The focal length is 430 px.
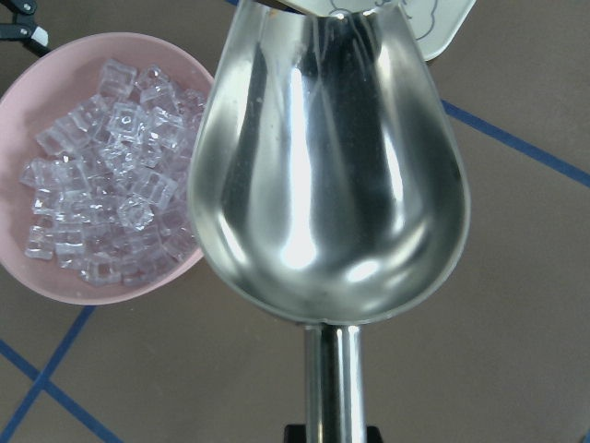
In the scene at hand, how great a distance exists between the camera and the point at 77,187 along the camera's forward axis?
0.329m

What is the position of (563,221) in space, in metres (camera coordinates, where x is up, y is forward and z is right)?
(-0.001, 0.344, 0.216)

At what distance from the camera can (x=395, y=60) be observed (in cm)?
10.8

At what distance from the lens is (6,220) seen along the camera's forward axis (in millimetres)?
328

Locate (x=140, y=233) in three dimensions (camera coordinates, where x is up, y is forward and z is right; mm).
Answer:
(-10, 331, -121)

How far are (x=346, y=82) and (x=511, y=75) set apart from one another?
1.075ft

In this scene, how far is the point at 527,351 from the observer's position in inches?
13.10

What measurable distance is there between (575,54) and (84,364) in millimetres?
506

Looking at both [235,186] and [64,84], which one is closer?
[235,186]

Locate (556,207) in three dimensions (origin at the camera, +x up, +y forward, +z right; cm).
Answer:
(1.1, 34.7, 21.2)

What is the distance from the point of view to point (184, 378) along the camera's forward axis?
0.365m

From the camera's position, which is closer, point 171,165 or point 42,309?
point 171,165

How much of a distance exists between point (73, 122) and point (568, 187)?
1.323 feet

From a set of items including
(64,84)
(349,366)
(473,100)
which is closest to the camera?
(349,366)

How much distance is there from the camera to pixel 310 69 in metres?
0.105

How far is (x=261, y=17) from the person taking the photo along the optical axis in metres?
0.103

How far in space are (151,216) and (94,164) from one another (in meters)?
0.063

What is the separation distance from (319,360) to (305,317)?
1.4 cm

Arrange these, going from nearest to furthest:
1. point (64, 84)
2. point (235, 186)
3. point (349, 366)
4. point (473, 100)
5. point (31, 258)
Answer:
1. point (349, 366)
2. point (235, 186)
3. point (31, 258)
4. point (64, 84)
5. point (473, 100)

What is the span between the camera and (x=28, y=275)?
0.996ft

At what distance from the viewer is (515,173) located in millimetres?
355

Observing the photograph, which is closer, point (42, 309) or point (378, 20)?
point (378, 20)
